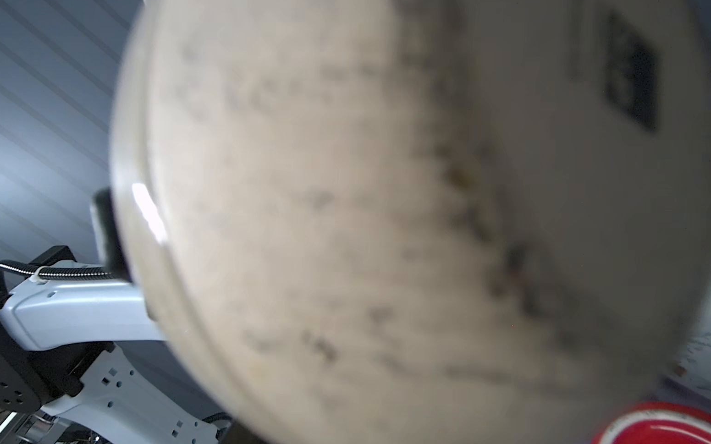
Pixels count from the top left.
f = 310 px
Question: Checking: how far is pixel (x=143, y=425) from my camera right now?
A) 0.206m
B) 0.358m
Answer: B

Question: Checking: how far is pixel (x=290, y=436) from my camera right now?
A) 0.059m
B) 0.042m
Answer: A

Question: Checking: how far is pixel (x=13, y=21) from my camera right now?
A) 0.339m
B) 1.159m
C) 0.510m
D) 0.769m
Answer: C

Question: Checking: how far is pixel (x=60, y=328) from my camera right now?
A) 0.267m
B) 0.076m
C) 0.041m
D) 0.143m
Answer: A

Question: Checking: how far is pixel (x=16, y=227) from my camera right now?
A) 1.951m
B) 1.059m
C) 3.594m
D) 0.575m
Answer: D

